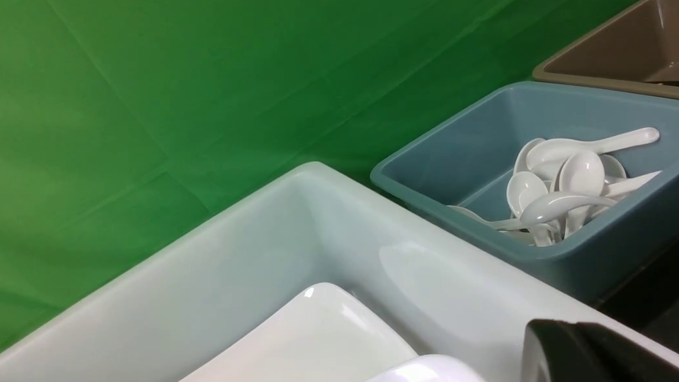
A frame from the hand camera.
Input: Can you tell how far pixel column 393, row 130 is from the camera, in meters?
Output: 0.698 meters, roughly.
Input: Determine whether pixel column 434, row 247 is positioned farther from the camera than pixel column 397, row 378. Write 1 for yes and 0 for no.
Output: 1
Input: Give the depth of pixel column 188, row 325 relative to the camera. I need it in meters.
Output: Maybe 0.601 meters.
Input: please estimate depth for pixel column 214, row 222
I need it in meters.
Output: It's 0.602 meters away.
